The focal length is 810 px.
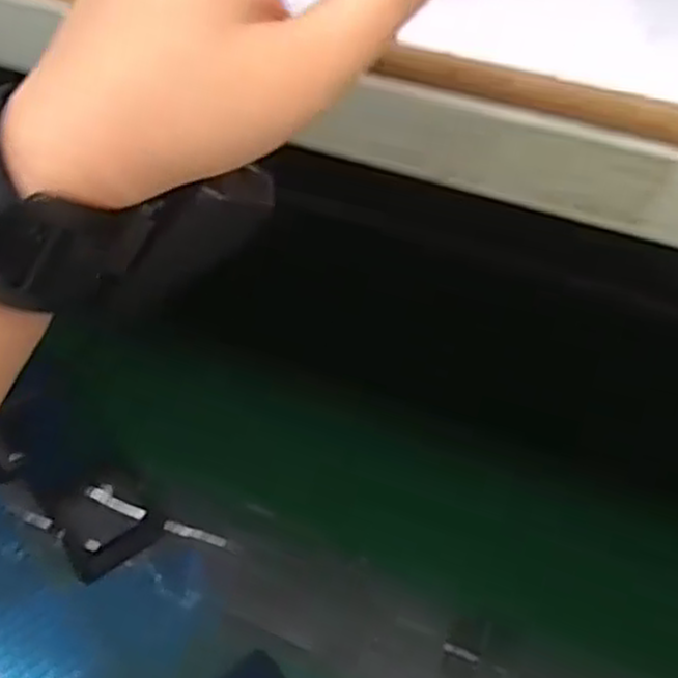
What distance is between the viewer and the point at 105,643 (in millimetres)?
607

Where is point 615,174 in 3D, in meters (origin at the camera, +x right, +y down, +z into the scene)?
(0.096, -0.061, 0.323)

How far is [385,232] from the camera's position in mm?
696

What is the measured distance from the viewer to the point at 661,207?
323mm

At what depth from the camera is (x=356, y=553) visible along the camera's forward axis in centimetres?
67.5

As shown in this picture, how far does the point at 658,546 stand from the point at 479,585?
12.8cm

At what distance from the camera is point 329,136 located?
335mm

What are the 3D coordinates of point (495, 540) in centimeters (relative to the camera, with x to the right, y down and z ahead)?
(11.2, 15.4, 68.2)

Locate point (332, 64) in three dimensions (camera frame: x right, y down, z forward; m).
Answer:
(-0.003, -0.064, 0.189)

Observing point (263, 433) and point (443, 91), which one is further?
point (263, 433)

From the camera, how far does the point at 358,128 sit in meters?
0.337

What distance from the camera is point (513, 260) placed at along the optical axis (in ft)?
2.284

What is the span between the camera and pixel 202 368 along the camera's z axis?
0.657m

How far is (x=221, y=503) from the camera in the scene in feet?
2.165

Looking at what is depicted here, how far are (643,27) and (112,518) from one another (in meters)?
0.507

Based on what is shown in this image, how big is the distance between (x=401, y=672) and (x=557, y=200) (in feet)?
1.416

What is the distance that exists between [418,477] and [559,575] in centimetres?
12.0

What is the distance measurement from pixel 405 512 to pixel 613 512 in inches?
5.86

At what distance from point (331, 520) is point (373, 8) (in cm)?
53.7
